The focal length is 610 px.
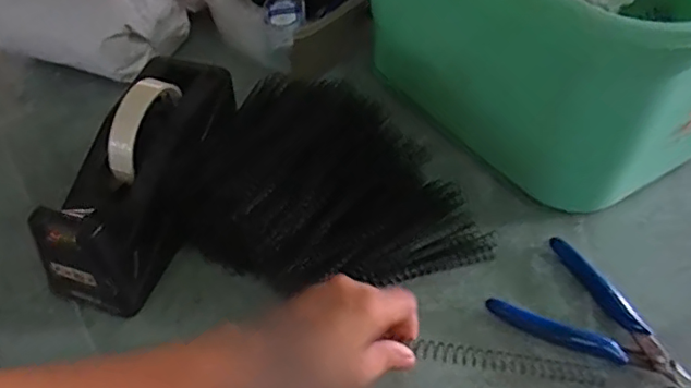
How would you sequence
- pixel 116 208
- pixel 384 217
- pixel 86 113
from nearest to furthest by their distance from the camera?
1. pixel 116 208
2. pixel 384 217
3. pixel 86 113

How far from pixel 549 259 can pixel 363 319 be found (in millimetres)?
199

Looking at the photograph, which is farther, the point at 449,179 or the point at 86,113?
the point at 86,113

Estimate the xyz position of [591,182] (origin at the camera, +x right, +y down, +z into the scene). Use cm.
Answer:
(18.7, -0.9, 49.5)

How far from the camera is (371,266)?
465 millimetres

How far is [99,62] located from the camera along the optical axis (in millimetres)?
608

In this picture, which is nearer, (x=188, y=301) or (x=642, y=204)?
(x=188, y=301)

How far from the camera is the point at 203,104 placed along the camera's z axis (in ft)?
1.608

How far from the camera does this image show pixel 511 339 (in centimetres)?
44.3

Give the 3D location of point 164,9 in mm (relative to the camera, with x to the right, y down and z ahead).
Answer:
(-188, -191, 621)

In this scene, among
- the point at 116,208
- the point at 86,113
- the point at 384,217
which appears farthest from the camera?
the point at 86,113

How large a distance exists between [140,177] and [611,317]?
35.3cm

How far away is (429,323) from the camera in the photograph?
45.3cm

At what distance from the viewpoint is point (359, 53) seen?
25.81 inches

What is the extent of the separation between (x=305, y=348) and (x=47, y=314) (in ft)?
0.802

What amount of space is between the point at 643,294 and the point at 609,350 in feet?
0.209

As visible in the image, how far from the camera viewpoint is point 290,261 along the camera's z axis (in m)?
0.439

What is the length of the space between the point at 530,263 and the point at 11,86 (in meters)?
0.565

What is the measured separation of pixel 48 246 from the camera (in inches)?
16.21

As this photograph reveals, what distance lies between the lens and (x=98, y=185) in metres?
0.454

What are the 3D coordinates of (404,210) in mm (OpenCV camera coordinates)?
(46, 13, 496)

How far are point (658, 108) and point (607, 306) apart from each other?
141mm

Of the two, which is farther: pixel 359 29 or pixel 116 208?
pixel 359 29
